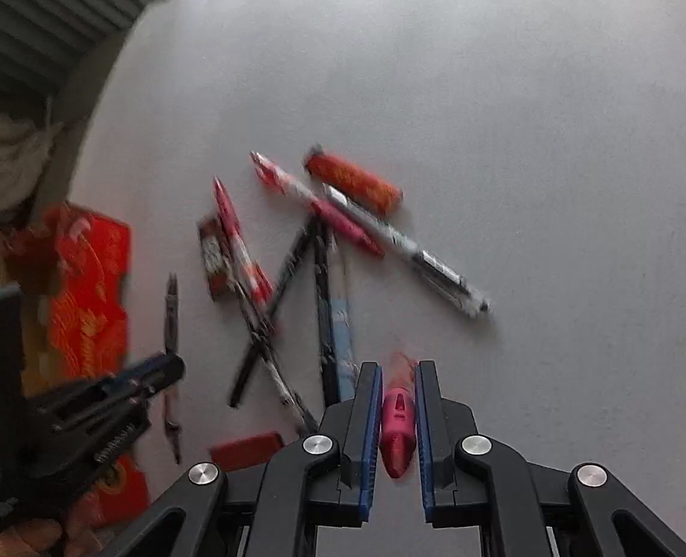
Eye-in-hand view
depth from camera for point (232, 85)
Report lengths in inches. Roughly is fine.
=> 13in.
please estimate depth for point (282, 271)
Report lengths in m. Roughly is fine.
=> 0.26m.
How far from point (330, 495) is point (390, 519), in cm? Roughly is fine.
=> 18cm.
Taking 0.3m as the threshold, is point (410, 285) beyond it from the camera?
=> No.
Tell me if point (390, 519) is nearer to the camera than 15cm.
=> No.
